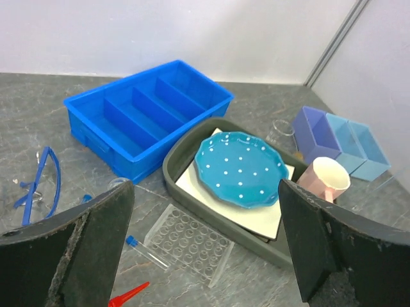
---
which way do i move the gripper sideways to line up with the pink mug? Right
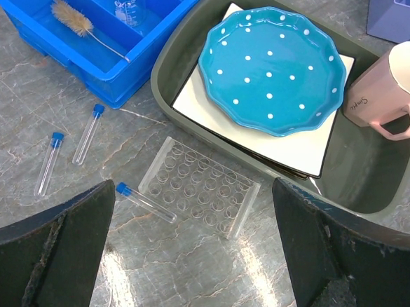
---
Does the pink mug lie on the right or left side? Right
